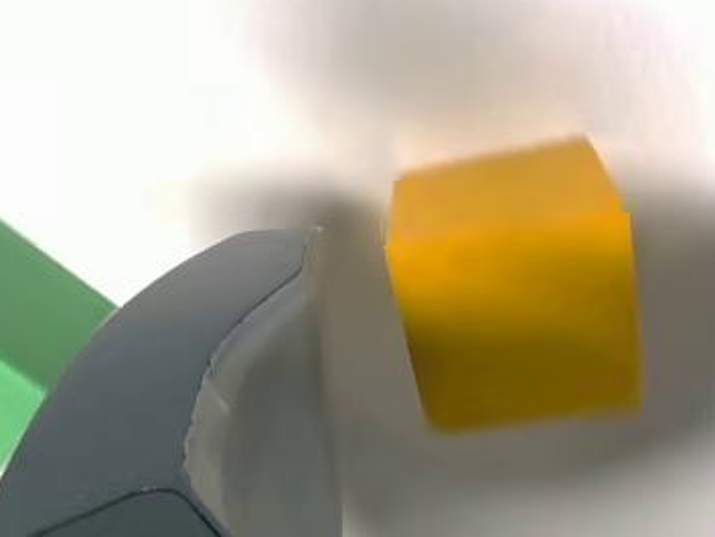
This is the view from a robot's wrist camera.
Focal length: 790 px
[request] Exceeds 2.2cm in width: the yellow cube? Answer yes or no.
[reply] yes
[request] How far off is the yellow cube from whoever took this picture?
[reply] 13.2cm
